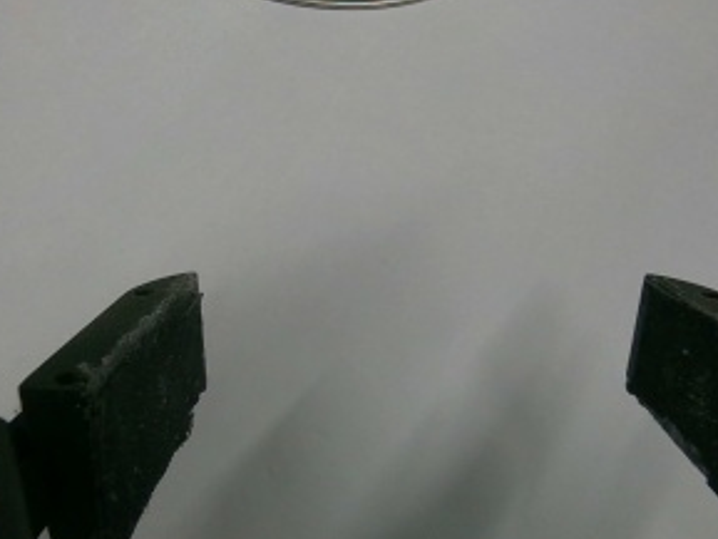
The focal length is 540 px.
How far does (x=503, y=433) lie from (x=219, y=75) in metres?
0.15

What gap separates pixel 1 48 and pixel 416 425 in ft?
0.65

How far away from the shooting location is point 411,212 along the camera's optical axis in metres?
0.17

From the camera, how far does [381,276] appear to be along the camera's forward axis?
0.15 m

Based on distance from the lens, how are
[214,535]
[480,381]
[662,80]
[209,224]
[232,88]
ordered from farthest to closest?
1. [662,80]
2. [232,88]
3. [209,224]
4. [480,381]
5. [214,535]

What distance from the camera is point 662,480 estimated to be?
128mm

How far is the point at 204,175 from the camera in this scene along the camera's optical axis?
170 millimetres

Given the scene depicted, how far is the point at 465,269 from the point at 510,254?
0.051 feet

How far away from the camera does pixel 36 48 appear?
198 millimetres

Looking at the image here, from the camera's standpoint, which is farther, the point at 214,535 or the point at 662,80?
the point at 662,80

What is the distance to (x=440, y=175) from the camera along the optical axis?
0.581 ft

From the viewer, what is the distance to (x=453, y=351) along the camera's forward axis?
0.14m

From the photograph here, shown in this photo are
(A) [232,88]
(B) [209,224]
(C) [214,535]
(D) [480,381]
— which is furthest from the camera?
(A) [232,88]

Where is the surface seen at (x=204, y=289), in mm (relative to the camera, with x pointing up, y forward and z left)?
(-5, 147, 42)

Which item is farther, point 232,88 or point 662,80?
point 662,80

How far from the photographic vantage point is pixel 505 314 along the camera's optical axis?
0.15 m

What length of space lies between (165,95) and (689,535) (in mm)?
200

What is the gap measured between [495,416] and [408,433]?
0.02 m

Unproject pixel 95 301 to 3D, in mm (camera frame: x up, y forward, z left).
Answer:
(-8, 143, 69)

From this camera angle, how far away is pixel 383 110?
19.2cm

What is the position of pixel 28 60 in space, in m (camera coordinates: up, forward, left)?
(0.075, 0.194, 0.118)

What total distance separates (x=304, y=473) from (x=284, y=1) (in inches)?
7.45
